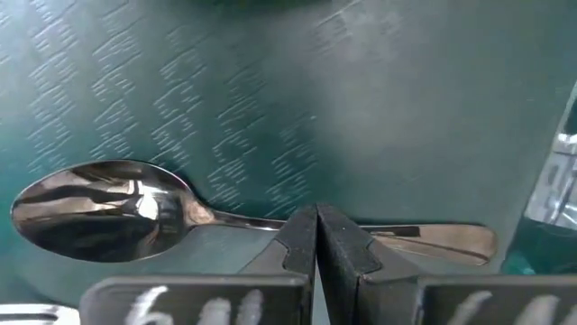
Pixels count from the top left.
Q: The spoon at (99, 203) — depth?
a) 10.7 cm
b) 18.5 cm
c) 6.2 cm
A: a) 10.7 cm
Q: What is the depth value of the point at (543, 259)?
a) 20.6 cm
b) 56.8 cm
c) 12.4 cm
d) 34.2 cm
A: c) 12.4 cm
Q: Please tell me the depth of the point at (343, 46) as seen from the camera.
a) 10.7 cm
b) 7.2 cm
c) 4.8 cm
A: a) 10.7 cm
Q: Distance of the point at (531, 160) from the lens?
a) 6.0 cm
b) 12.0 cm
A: b) 12.0 cm
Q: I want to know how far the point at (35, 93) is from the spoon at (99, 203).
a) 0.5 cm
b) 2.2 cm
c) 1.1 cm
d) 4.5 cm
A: d) 4.5 cm
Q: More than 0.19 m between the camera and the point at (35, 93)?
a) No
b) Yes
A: a) No
